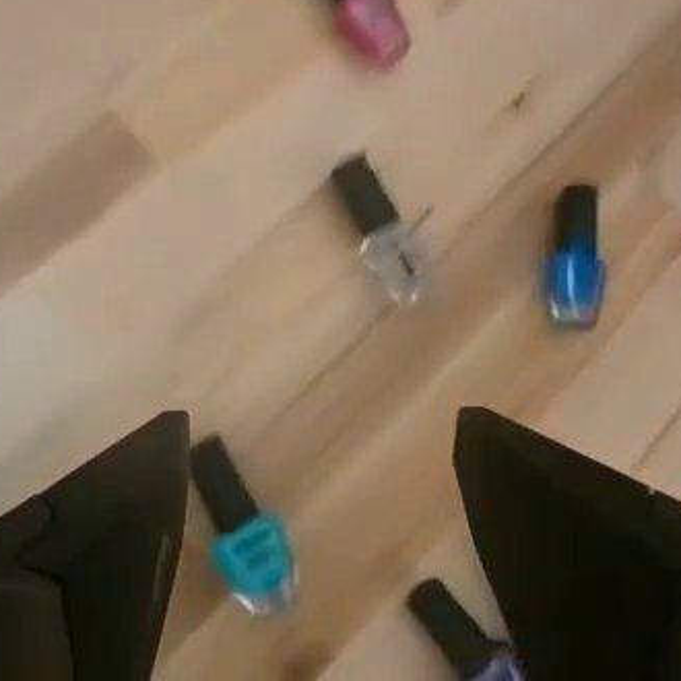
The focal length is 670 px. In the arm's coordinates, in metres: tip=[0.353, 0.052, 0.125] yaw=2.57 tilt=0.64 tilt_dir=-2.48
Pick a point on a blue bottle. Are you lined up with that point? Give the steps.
Blue bottle: at (572, 258)
Where the gripper would land if lowered vertically: (213, 461)
Gap right in the image ≈ 0.145 m
Gap up in the image ≈ 0.081 m
Image right, in the arm's axes = (cos(yaw), sin(yaw)) = (cos(2.57), sin(2.57)) = (-0.841, 0.541)
Image up, in the arm's axes = (-sin(yaw), cos(yaw)) = (-0.541, -0.841)
Move = gap right × image right + gap up × image up = 0.145 × (-0.841, 0.541) + 0.081 × (-0.541, -0.841) = (-0.166, 0.010) m
Goal = tip + move = (0.353, 0.052) + (-0.166, 0.010) = (0.187, 0.062) m
Distance to move = √((-0.166)² + 0.010²) = 0.166 m
Lined up (within 0.02 m)? 0.166 ≥ 0.02, so no
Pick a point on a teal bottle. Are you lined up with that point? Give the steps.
Teal bottle: at (248, 543)
Where the gripper would land if lowered vertically: (213, 461)
Gap right in the image ≈ 0.013 m
Gap up in the image ≈ -0.027 m
Image right, in the arm's axes = (cos(yaw), sin(yaw)) = (cos(2.57), sin(2.57)) = (-0.841, 0.541)
Image up, in the arm's axes = (-sin(yaw), cos(yaw)) = (-0.541, -0.841)
Move = gap right × image right + gap up × image up = 0.013 × (-0.841, 0.541) + (-0.027) × (-0.541, -0.841) = (0.004, 0.030) m
Goal = tip + move = (0.353, 0.052) + (0.004, 0.030) = (0.357, 0.082) m
Distance to move = √(0.004² + 0.030²) = 0.030 m
Lined up (within 0.02 m)? 0.030 ≥ 0.02, so no
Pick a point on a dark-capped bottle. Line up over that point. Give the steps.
Dark-capped bottle: at (463, 632)
Where the gripper would land if lowered vertically: (213, 461)
Gap right in the image ≈ 0.092 m
Gap up in the image ≈ -0.060 m
Image right, in the arm's axes = (cos(yaw), sin(yaw)) = (cos(2.57), sin(2.57)) = (-0.841, 0.541)
Image up, in the arm's axes = (-sin(yaw), cos(yaw)) = (-0.541, -0.841)
Move = gap right × image right + gap up × image up = 0.092 × (-0.841, 0.541) + (-0.060) × (-0.541, -0.841) = (-0.045, 0.100) m
Goal = tip + move = (0.353, 0.052) + (-0.045, 0.100) = (0.308, 0.152) m
Distance to move = √((-0.045)² + 0.100²) = 0.110 m
Lined up before the move (within 0.02 m)? 0.110 ≥ 0.02, so no
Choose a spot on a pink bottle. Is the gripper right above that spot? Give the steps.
Pink bottle: at (358, 5)
Where the gripper would land if lowered vertically: (213, 461)
Gap right in the image ≈ 0.054 m
Gap up in the image ≈ 0.184 m
Image right, in the arm's axes = (cos(yaw), sin(yaw)) = (cos(2.57), sin(2.57)) = (-0.841, 0.541)
Image up, in the arm's axes = (-sin(yaw), cos(yaw)) = (-0.541, -0.841)
Move = gap right × image right + gap up × image up = 0.054 × (-0.841, 0.541) + 0.184 × (-0.541, -0.841) = (-0.145, -0.126) m
Goal = tip + move = (0.353, 0.052) + (-0.145, -0.126) = (0.208, -0.074) m
Distance to move = √((-0.145)² + (-0.126)²) = 0.192 m
Lined up (within 0.02 m)? 0.192 ≥ 0.02, so no
